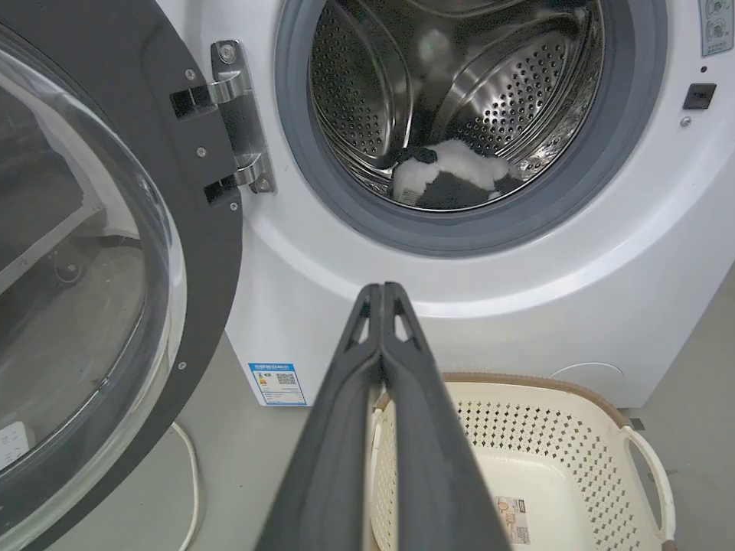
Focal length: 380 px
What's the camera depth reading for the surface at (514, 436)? ~53.5 cm.
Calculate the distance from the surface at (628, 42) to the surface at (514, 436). ~49.4 cm.
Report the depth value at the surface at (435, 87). ~66.7 cm.
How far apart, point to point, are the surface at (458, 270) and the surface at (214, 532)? ~48.8 cm.
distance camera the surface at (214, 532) ~51.9 cm.
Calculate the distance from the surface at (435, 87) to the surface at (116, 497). ~85.1 cm.
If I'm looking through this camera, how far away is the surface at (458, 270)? ~44.5 cm.
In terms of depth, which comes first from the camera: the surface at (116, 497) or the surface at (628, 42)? The surface at (628, 42).
